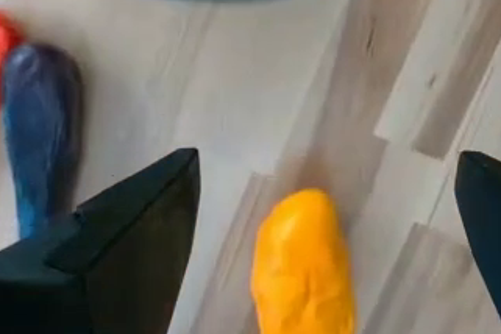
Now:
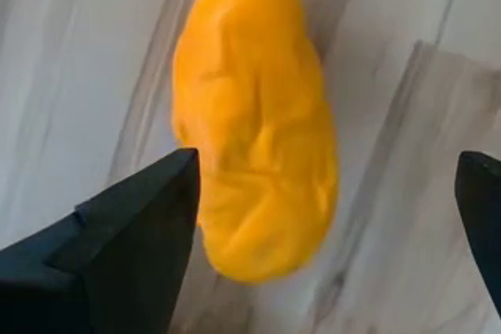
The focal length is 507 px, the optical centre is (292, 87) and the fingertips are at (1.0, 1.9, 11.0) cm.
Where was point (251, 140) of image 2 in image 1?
[302, 309]
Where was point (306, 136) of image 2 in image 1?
[336, 307]
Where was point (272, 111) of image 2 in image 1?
[316, 293]
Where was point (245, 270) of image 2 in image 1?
out of view
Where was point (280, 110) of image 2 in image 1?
[320, 292]
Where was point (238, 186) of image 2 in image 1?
out of view
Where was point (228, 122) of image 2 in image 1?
[288, 301]
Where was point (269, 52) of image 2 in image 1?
[315, 260]
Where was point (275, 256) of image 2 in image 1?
out of view
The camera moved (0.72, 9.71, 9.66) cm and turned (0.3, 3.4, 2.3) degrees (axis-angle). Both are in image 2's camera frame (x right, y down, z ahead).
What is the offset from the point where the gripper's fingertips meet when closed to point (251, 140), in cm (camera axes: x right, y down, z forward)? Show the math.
Same point in image 1: (302, 309)
Lens distortion: small
Without the rotation = (302, 309) rotated by (-0.3, -3.4, -2.3) degrees = (281, 312)
Disparity in y = 312 - 140 = 172 px
Pixels from centre = 312 - 87 = 225 px
Depth = (focal length * move down - pixels from centre * move ahead) / disparity = (507 * 9.71 - 225 * 9.66) / 172 = (4922.97 - 2173.5) / 172 = 2749.47 / 172 = 16.0 cm
Right of the camera = (x - centre x) * depth / focal length = (251 - 292) * 16.0 / 507 = -1.3 cm
Down from the camera = (y - centre y) * depth / focal length = (140 - 87) * 16.0 / 507 = 1.7 cm
From the fingertips = (right, down, depth) - fingertips = (-1.3, 1.7, 16.0) - (1.0, 1.9, 11.0) = (-2.3, -0.2, 5.0) cm
Between the fingers? no
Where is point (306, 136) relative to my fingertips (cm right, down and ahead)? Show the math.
Same point in image 1: (336, 307)
Lens distortion: small
Without the rotation = (336, 307) rotated by (-0.3, -3.4, -2.3) degrees = (315, 308)
Disparity in y = 308 - 136 = 172 px
Pixels from centre = 308 - 87 = 221 px
Depth = (focal length * move down - pixels from centre * move ahead) / disparity = (507 * 9.71 - 221 * 9.66) / 172 = (4922.97 - 2134.86) / 172 = 2788.11 / 172 = 16.2 cm
Right of the camera = (x - centre x) * depth / focal length = (306 - 292) * 16.2 / 507 = 0.4 cm
Down from the camera = (y - centre y) * depth / focal length = (136 - 87) * 16.2 / 507 = 1.6 cm
From the fingertips = (right, down, depth) - fingertips = (0.4, 1.6, 16.2) - (1.0, 1.9, 11.0) = (-0.6, -0.3, 5.2) cm
Between the fingers? no
